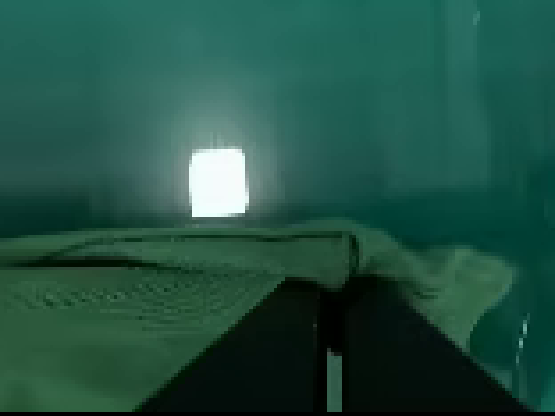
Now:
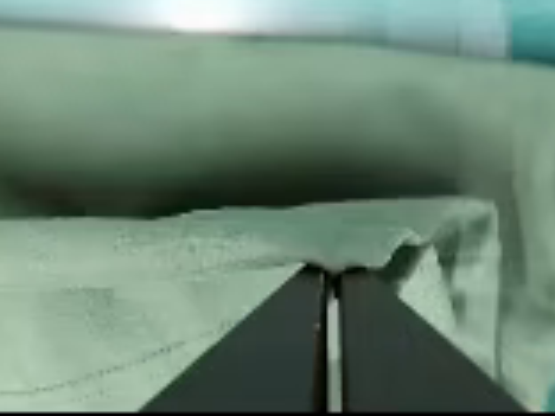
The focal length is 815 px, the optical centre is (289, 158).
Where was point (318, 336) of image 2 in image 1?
on the gripper
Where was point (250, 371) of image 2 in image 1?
on the gripper
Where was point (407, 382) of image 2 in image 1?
on the gripper
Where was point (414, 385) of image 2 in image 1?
on the gripper
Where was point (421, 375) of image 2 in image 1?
on the gripper
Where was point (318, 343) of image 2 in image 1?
on the gripper
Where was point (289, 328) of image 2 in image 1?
on the gripper
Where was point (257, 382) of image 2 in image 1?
on the gripper
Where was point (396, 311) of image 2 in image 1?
on the gripper
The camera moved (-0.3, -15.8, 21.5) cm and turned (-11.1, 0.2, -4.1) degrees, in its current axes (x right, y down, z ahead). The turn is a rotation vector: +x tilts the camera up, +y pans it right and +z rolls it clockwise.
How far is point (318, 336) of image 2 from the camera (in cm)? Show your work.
Same point in image 1: it moves with the camera, so can't triangulate
Depth by eye: about 12.8 cm
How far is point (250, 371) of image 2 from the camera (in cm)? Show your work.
Same point in image 1: it moves with the camera, so can't triangulate
Depth by eye: about 11.5 cm
